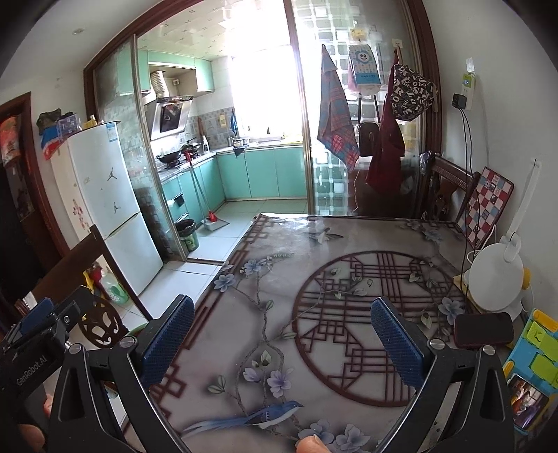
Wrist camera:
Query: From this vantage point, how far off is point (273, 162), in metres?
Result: about 2.65 metres
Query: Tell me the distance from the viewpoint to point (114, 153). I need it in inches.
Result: about 48 inches
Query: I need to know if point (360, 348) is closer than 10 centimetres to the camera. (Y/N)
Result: N
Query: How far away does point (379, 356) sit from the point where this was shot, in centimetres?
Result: about 32 centimetres
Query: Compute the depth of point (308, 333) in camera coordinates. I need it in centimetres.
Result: about 39 centimetres
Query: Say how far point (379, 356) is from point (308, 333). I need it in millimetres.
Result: about 149 millimetres
